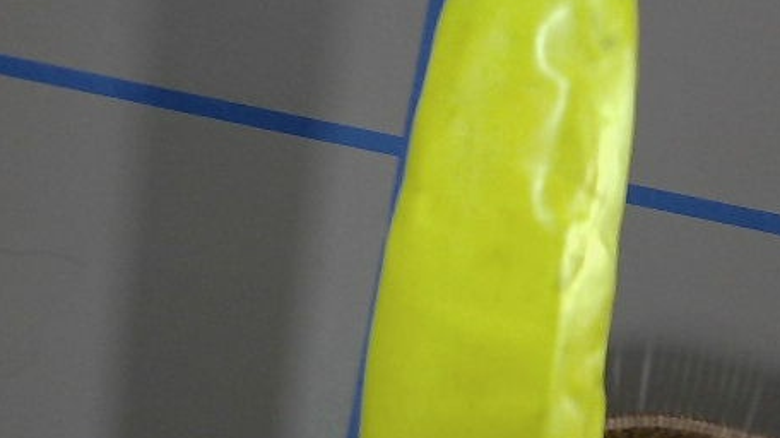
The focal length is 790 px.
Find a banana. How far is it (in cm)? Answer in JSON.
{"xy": [484, 365], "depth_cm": 12.5}
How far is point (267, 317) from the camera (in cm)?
41.0
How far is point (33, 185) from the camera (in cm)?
40.6
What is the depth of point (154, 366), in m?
0.414
